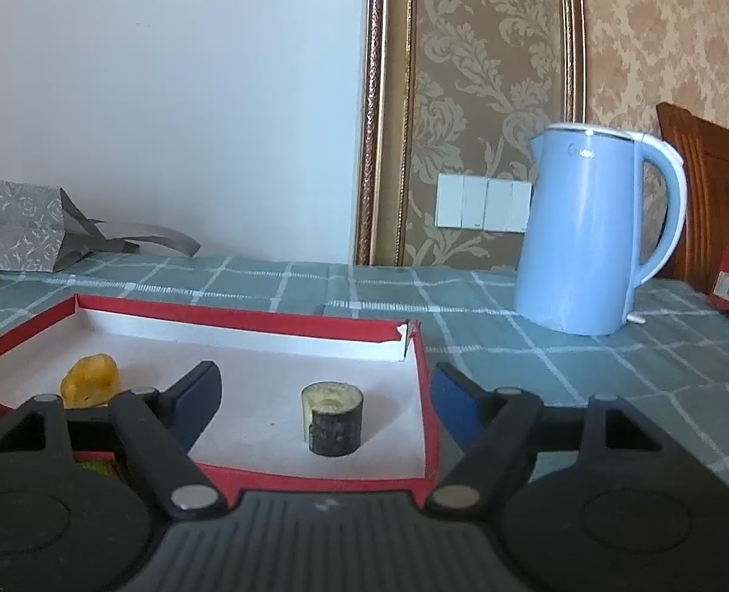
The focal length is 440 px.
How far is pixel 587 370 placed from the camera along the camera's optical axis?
0.383 m

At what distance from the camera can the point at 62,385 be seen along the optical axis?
0.823 feet

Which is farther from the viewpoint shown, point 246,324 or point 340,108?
point 340,108

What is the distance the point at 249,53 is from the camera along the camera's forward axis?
2.339 ft

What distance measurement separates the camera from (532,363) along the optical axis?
1.303 feet

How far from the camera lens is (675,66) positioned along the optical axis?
2.417ft

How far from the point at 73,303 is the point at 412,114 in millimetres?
573

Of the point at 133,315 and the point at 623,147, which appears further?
the point at 623,147

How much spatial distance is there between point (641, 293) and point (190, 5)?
952 mm

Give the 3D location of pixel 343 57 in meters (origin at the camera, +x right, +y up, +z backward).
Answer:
(-0.031, 0.432, -0.731)

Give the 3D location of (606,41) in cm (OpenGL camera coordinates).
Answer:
(51.7, 50.8, -71.4)

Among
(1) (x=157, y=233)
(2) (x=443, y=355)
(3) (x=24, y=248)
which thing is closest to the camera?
(2) (x=443, y=355)

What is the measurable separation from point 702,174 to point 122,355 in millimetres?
1042

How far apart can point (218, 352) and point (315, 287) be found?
22.0 centimetres

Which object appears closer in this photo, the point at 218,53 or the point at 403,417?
the point at 403,417

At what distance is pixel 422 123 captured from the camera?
2.275 ft

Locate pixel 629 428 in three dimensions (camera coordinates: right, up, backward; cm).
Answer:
(5.4, -2.8, -7.7)

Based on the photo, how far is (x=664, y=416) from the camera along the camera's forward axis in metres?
0.300

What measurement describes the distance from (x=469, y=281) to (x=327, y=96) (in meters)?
0.419

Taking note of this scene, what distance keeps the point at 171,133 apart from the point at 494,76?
1.965 ft

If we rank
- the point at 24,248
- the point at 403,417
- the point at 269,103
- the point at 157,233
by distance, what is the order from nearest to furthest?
1. the point at 403,417
2. the point at 24,248
3. the point at 157,233
4. the point at 269,103

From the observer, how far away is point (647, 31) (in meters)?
0.710

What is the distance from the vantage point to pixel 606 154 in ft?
1.400
